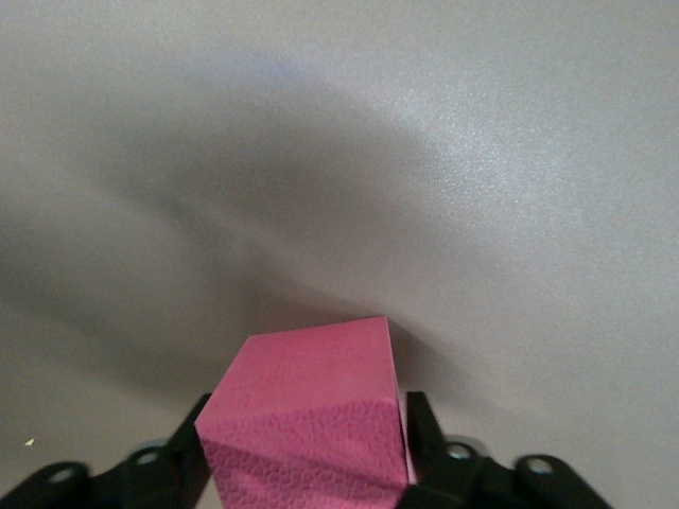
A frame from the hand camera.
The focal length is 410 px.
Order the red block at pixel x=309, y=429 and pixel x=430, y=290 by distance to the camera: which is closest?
The red block at pixel x=309, y=429 sits closer.
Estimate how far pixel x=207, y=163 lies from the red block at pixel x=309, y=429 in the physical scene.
Somewhere around 102 mm.
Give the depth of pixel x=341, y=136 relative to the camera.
That's 149 mm.
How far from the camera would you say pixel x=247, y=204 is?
About 157 mm.
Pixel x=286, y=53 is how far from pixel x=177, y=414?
About 157 mm, straight-line.
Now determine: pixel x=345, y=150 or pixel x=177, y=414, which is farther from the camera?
That's pixel x=177, y=414.
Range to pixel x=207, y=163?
It's 155 mm away.
